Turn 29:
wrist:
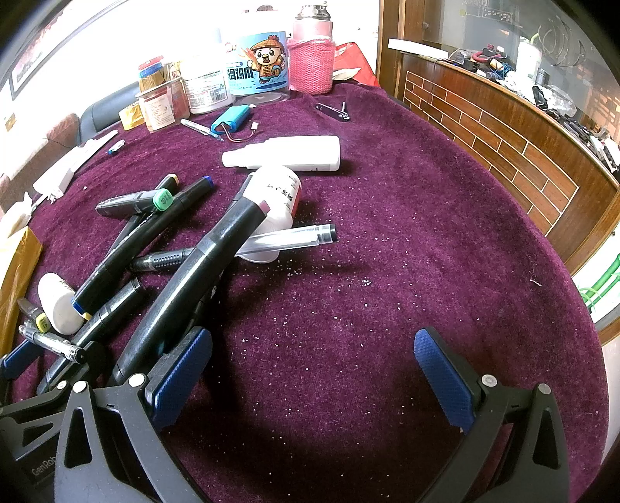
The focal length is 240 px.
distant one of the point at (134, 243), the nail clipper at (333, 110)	the nail clipper at (333, 110)
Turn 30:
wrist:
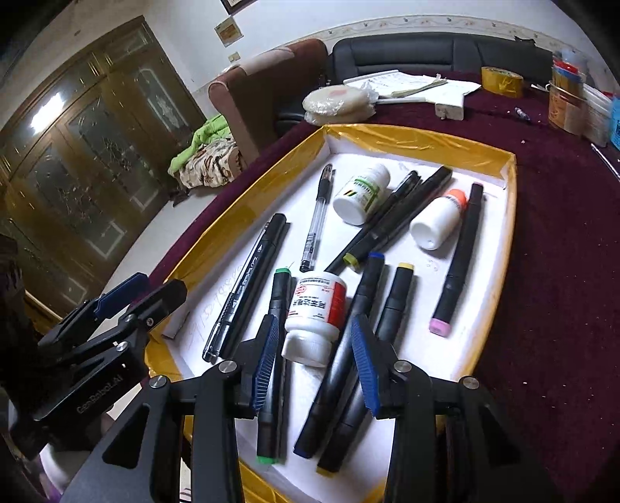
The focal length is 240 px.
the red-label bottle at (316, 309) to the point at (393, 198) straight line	12.6 centimetres
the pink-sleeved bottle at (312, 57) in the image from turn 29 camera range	27.2 centimetres
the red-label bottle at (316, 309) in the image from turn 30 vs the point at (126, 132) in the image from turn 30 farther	the point at (126, 132) in the image from turn 30
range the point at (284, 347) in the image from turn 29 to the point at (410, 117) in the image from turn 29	21.1 centimetres
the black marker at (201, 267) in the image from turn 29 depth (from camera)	9.2 centimetres
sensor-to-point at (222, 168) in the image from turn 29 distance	20.3 centimetres
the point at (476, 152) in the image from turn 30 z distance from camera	16.6 centimetres
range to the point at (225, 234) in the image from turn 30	22.6 centimetres
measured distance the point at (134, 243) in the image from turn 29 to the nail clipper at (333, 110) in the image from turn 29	27.2 centimetres
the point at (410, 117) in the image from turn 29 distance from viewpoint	17.3 centimetres
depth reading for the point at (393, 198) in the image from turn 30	19.8 centimetres
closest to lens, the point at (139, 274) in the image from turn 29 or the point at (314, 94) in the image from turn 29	the point at (139, 274) in the image from turn 29
